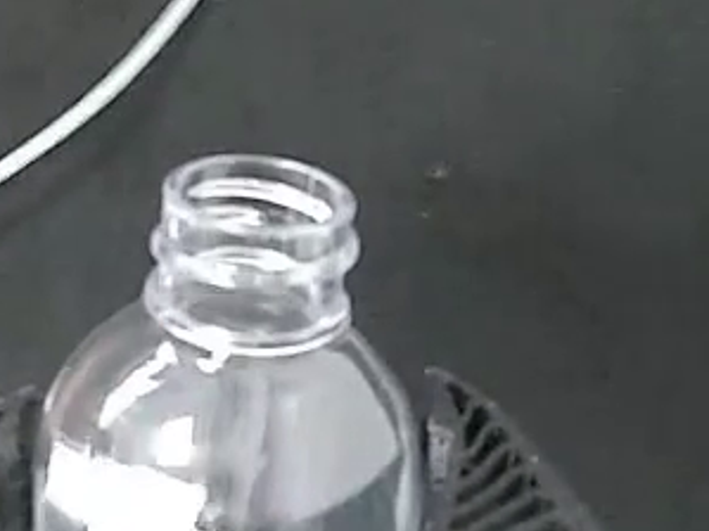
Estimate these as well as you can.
The depth of the spot at pixel (103, 13) is 9.6 inches.
The distance between the lens and the spot at pixel (612, 392) is 9.8 inches.
The spot at pixel (269, 522) appears at a camera distance of 4.4 inches.
The image puts the spot at pixel (662, 261) at a depth of 10.1 inches.
